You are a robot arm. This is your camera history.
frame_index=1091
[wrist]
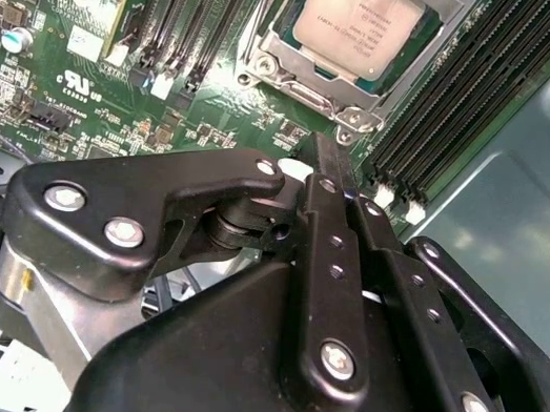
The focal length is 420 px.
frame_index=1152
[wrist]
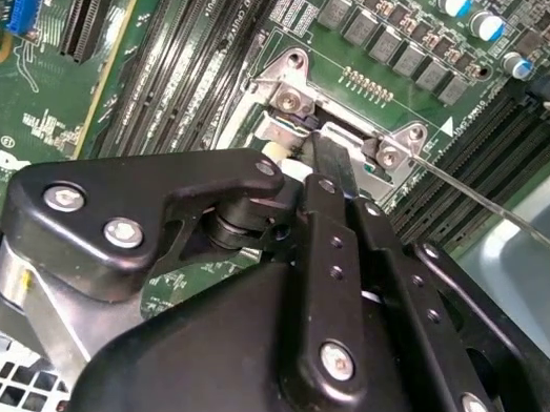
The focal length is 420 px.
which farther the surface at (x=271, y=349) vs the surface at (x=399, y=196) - The surface at (x=399, y=196).
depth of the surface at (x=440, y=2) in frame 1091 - 0.157m.
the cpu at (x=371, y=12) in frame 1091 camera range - 0.161m.
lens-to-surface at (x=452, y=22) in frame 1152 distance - 0.137m.
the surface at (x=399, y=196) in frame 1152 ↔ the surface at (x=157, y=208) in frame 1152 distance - 0.126m.
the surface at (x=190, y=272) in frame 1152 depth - 0.211m.
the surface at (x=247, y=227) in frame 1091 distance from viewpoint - 0.112m.
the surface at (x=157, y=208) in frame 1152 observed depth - 0.080m.
